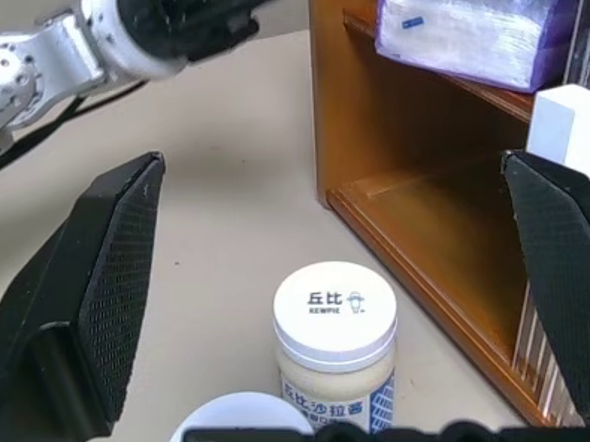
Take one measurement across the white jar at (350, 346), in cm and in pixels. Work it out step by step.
Actual size ~ 4.6 cm
Edges: (278, 343), (394, 348)
Size in pixels = sqrt((394 - 278)**2 + (348 - 343)**2) = 116 px
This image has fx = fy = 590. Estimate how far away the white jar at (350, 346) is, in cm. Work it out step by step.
Distance from the camera = focal length * actual size / size in pixels = 590 * 4.6 / 116 = 23.4 cm
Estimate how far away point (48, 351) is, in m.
0.068
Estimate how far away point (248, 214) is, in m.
0.423
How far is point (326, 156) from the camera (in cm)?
39.3
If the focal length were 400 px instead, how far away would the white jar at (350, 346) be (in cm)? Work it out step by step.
Distance from the camera = focal length * actual size / size in pixels = 400 * 4.6 / 116 = 15.9 cm
